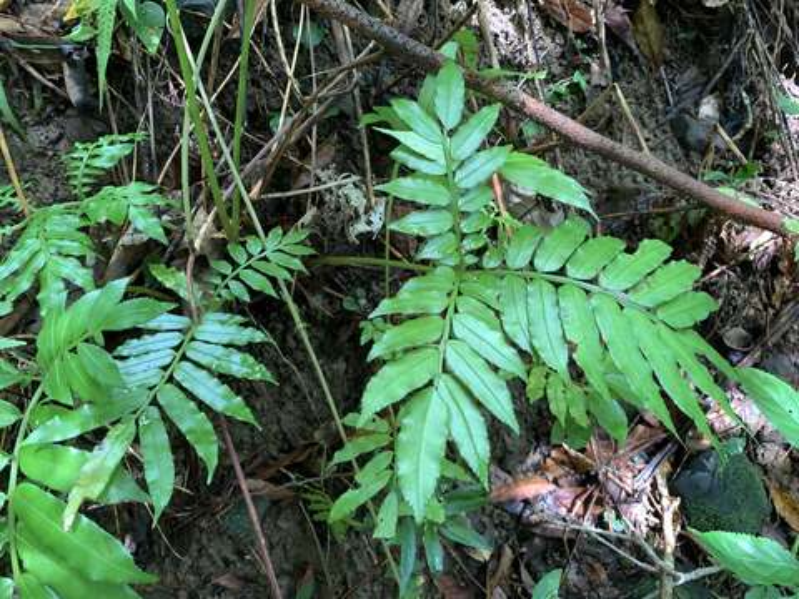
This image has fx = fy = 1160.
(1) Please report the distance between the lens and the green fern leaf seen at x=421, y=448.
A: 161.6 cm
B: 567.3 cm
C: 302.7 cm
D: 86.2 cm
Solution: D
(2) Check which of pixel x=87, y=20 and the green stem seen at x=14, y=481 is farther from the camera.
A: the green stem seen at x=14, y=481
B: pixel x=87, y=20
Solution: B
(3) 60 cm: is pixel x=107, y=300 farther than that from the camera?
A: No
B: Yes
Solution: B
(4) Tell me the distance from the camera to pixel x=553, y=285.
A: 100.4 cm
B: 46.3 cm
C: 21.3 cm
D: 9.8 cm
Solution: A
(5) Does pixel x=425, y=135 fall at a range of less than 200 cm from the camera?
A: No
B: Yes
Solution: B
